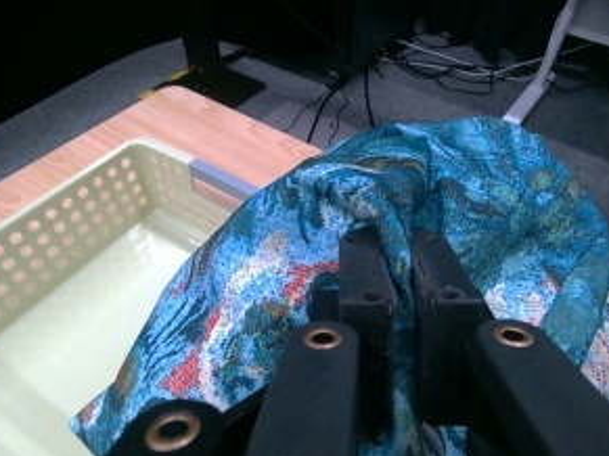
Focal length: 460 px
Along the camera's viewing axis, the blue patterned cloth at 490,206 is 0.134 meters out.
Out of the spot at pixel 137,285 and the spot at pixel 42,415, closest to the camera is the spot at pixel 42,415.
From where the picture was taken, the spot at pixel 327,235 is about 0.108 meters away.
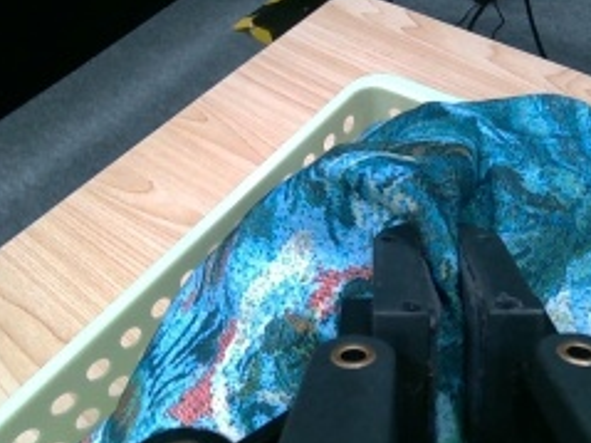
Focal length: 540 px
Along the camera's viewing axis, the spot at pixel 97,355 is 0.200 meters out.
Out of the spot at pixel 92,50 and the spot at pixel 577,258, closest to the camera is the spot at pixel 577,258.
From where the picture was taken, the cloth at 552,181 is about 0.134 meters away.
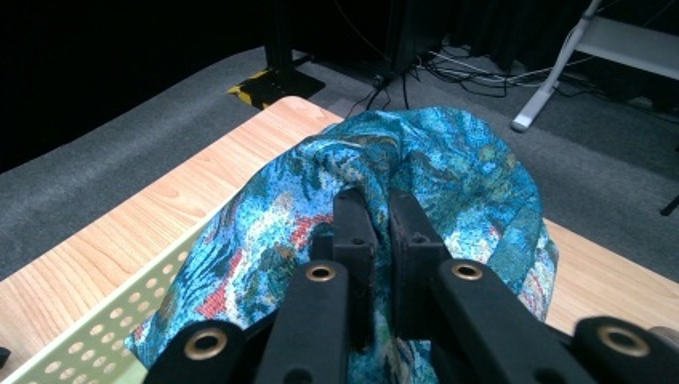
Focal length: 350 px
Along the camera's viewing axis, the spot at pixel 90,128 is 1.280 meters out.
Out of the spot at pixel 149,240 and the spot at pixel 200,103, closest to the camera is the spot at pixel 149,240.
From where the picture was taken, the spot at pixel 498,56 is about 1.927 meters away.
